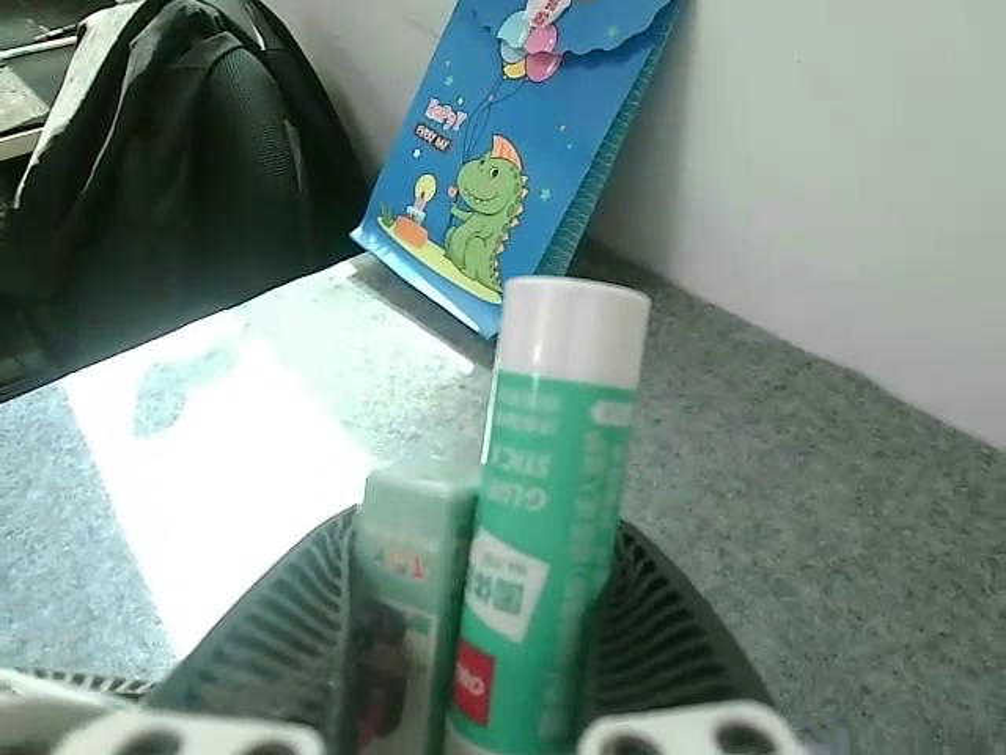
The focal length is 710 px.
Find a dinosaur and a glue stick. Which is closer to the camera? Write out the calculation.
Dinosaur: at (491, 180), depth ≈ 52.0 cm
Glue stick: at (571, 334), depth ≈ 9.3 cm
Comparison: 9.3 < 52.0
Closer: glue stick
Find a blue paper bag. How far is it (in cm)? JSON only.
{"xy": [519, 118], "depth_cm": 51.0}
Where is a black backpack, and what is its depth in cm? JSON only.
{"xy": [200, 181], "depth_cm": 71.8}
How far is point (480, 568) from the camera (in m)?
0.101
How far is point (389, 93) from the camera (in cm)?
80.0
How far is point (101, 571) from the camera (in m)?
0.386
